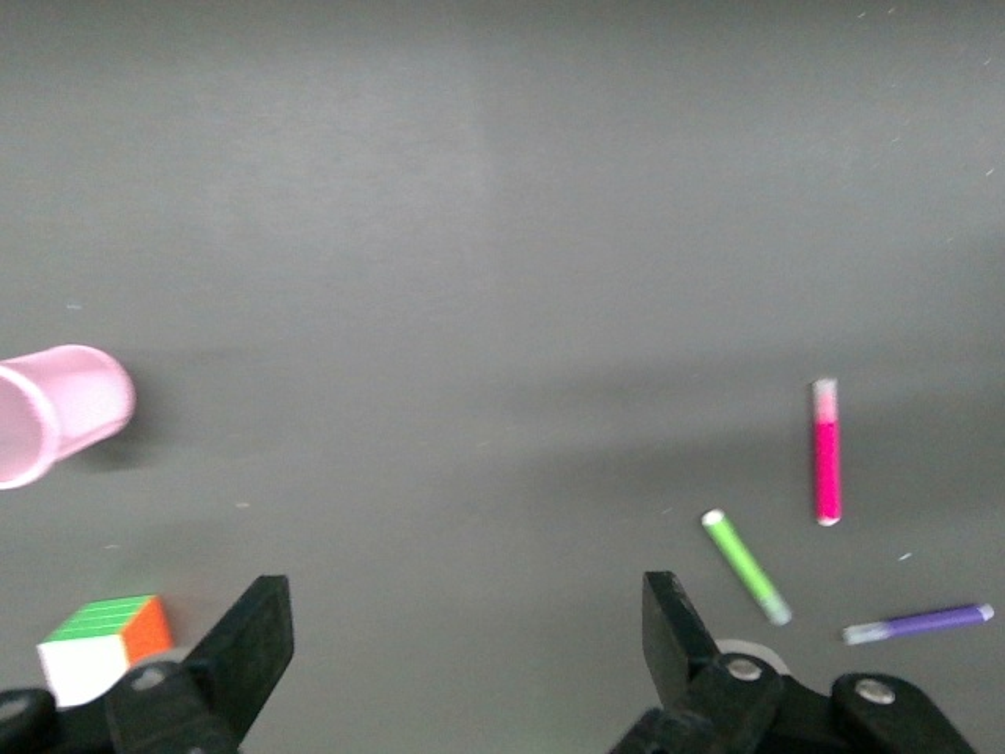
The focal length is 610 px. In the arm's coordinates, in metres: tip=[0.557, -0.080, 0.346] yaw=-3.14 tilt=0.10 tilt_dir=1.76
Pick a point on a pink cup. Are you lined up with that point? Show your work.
Pink cup: pixel (68, 396)
Where the gripper would land: (486, 381)
Offset right in the image ≈ -0.292 m
Offset up in the image ≈ 0.010 m (as if seen from straight overhead; perspective puts the point's pixel below the landing spot)
Image right, in the arm's axes = (cos(yaw), sin(yaw)) = (cos(-3.14), sin(-3.14)) = (-1.000, -0.002)
Image up, in the arm's axes = (-sin(yaw), cos(yaw)) = (0.002, -1.000)
Move = offset right × image right + offset up × image up = -0.292 × (-1.000, -0.002) + 0.010 × (0.002, -1.000) = (0.292, -0.009) m
Goal = tip + move = (0.557, -0.080) + (0.292, -0.009) = (0.849, -0.089) m
Distance to move = √(0.292² + (-0.009)²) = 0.292 m
Lined up (within 0.02 m)? 0.292 ≥ 0.02, so no
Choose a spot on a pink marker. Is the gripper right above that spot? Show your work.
Pink marker: pixel (825, 388)
Where the gripper would land: (486, 381)
Offset right in the image ≈ 0.285 m
Offset up in the image ≈ -0.013 m
Image right, in the arm's axes = (cos(yaw), sin(yaw)) = (cos(-3.14), sin(-3.14)) = (-1.000, -0.002)
Image up, in the arm's axes = (-sin(yaw), cos(yaw)) = (0.002, -1.000)
Move = offset right × image right + offset up × image up = 0.285 × (-1.000, -0.002) + (-0.013) × (0.002, -1.000) = (-0.285, 0.012) m
Goal = tip + move = (0.557, -0.080) + (-0.285, 0.012) = (0.272, -0.068) m
Distance to move = √((-0.285)² + 0.012²) = 0.285 m
Lined up (within 0.02 m)? 0.285 ≥ 0.02, so no
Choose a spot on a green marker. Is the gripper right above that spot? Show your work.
Green marker: pixel (716, 525)
Where the gripper would land: (486, 381)
Offset right in the image ≈ 0.196 m
Offset up in the image ≈ -0.130 m
Image right, in the arm's axes = (cos(yaw), sin(yaw)) = (cos(-3.14), sin(-3.14)) = (-1.000, -0.002)
Image up, in the arm's axes = (-sin(yaw), cos(yaw)) = (0.002, -1.000)
Move = offset right × image right + offset up × image up = 0.196 × (-1.000, -0.002) + (-0.130) × (0.002, -1.000) = (-0.196, 0.130) m
Goal = tip + move = (0.557, -0.080) + (-0.196, 0.130) = (0.361, 0.050) m
Distance to move = √((-0.196)² + 0.130²) = 0.235 m
Lined up (within 0.02 m)? 0.235 ≥ 0.02, so no
